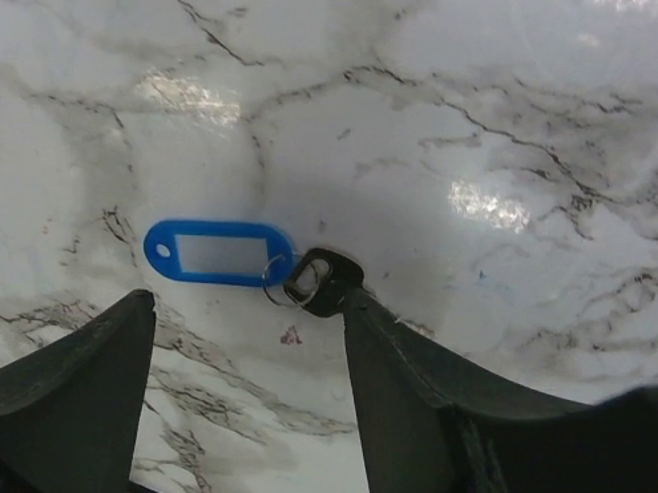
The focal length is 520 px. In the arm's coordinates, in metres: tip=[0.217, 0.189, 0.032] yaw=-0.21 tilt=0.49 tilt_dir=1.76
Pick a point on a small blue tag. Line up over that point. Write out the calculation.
Small blue tag: at (227, 253)
Where the gripper would land: (261, 268)
Error right in the image ≈ -0.010 m
Error up in the image ≈ 0.005 m
Image right, in the arm's axes = (cos(yaw), sin(yaw)) = (cos(-0.21), sin(-0.21)) = (0.978, -0.208)
Image up, in the arm's axes = (-sin(yaw), cos(yaw)) = (0.208, 0.978)
Move = error right · image right + error up · image up = -0.010 · (0.978, -0.208) + 0.005 · (0.208, 0.978) = (-0.009, 0.007) m
Goal = tip + move = (0.217, 0.189) + (-0.009, 0.007) = (0.208, 0.196) m
Length of the move = √((-0.009)² + 0.007²) = 0.011 m
Lined up to begin with (within 0.02 m)? 0.011 < 0.02, so yes
